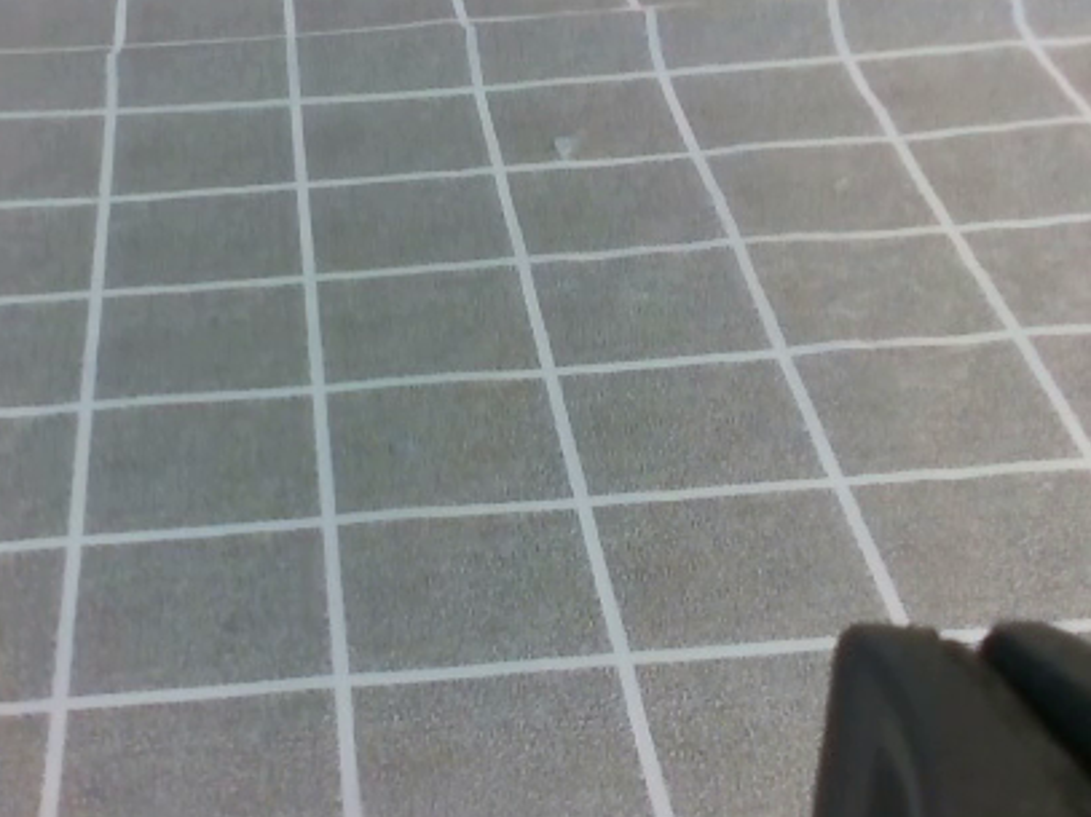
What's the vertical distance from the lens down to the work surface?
about 0.219 m

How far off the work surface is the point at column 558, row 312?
about 0.000 m

